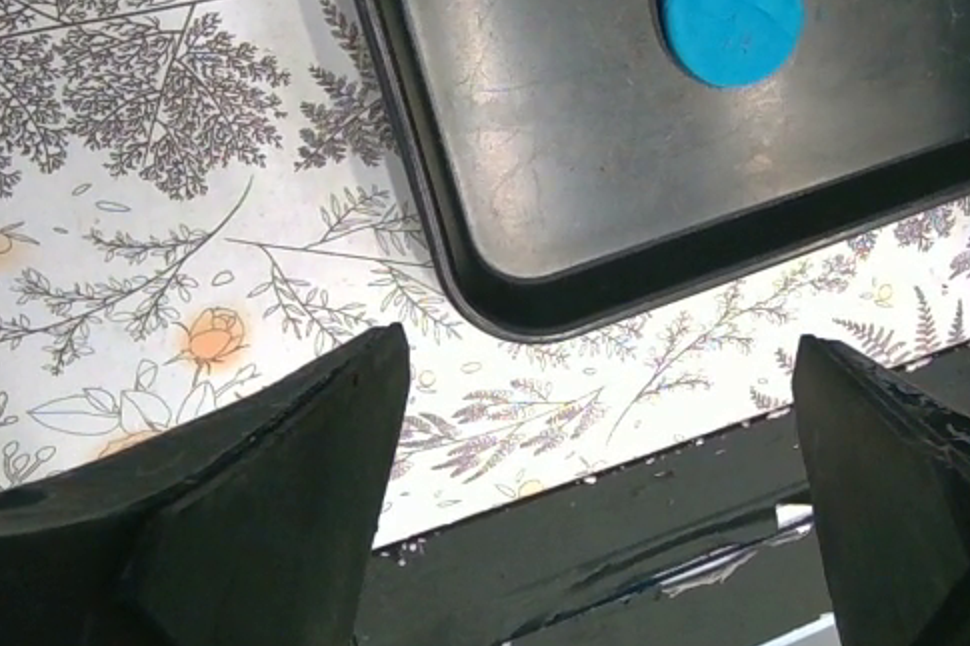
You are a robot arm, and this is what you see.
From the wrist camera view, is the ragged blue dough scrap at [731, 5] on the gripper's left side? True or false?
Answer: false
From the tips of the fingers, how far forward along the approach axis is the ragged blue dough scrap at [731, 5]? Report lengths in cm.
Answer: 18.5
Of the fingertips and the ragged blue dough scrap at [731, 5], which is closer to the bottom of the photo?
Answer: the fingertips
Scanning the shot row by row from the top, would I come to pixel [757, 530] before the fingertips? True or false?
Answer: false
